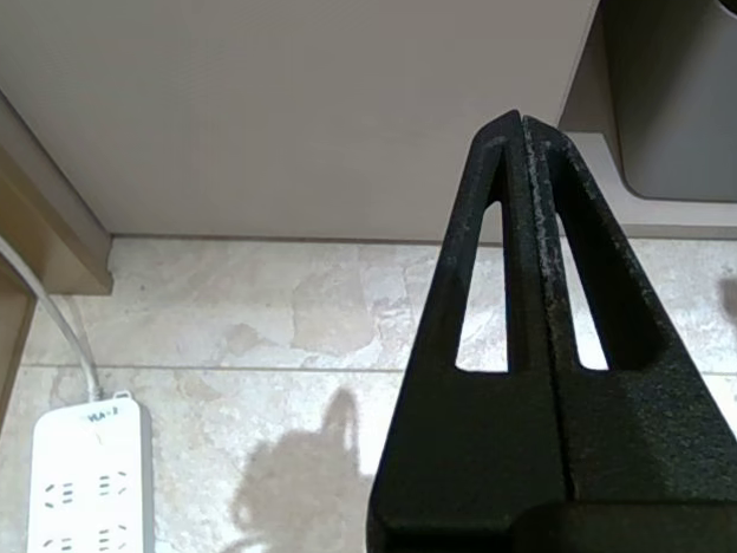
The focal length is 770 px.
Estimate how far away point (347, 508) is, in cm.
70.8
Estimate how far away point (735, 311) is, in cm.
81.3
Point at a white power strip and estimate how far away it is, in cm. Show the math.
Pixel: (90, 467)
Endpoints: (31, 480), (150, 480)
Size in pixels = 150 − 31 = 119 px
Real size ≈ 10.6 cm
Depth = focal length × real size ÷ size in pixels = 770 × 10.6 ÷ 119 = 68.6 cm
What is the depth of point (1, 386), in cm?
73.1
